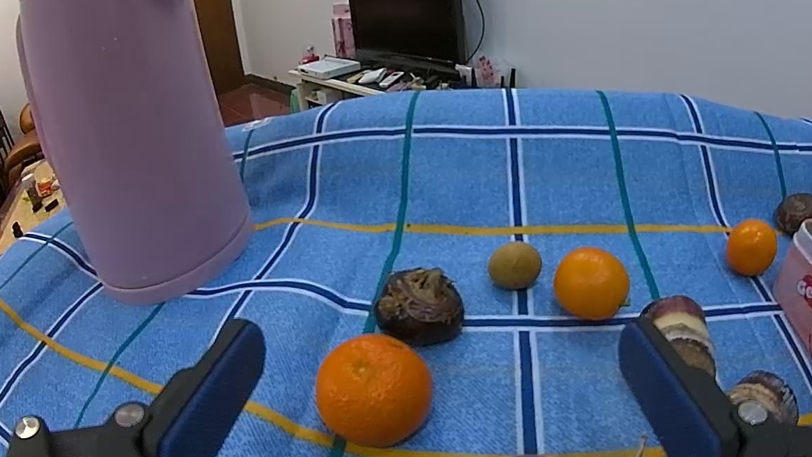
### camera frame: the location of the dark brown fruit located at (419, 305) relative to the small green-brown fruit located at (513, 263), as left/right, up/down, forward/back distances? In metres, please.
Left 0.050 m; down 0.015 m; back 0.032 m.

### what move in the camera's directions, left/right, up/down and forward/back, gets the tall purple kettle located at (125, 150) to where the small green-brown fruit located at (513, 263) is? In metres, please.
Right 0.223 m; down 0.064 m; forward 0.033 m.

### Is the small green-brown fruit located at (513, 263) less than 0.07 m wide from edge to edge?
Yes.

